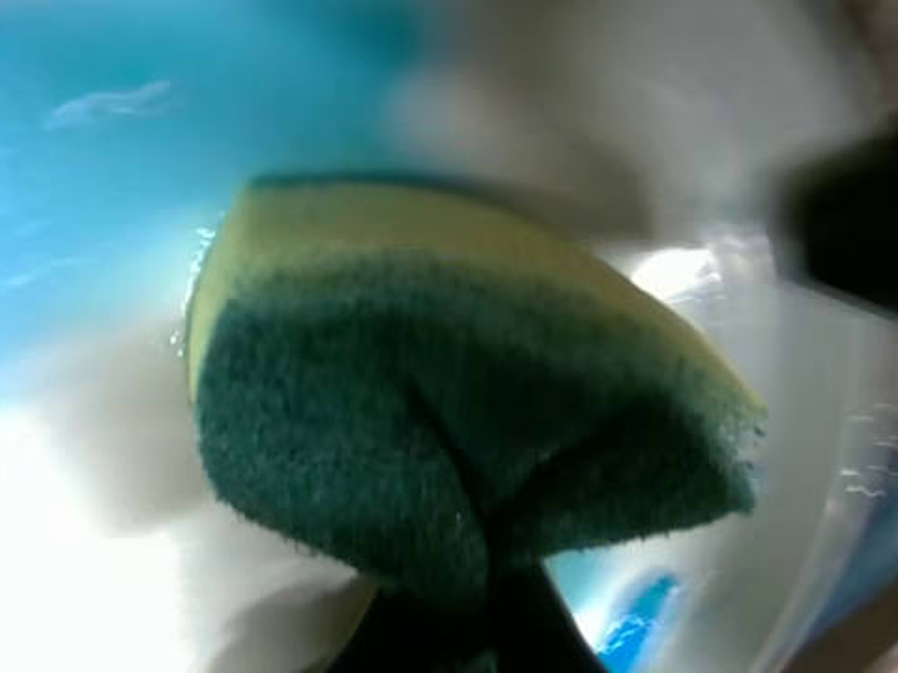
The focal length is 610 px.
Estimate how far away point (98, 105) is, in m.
0.062
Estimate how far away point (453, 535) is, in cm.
6.9
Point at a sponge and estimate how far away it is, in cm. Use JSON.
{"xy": [472, 417], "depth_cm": 7.3}
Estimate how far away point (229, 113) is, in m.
0.067
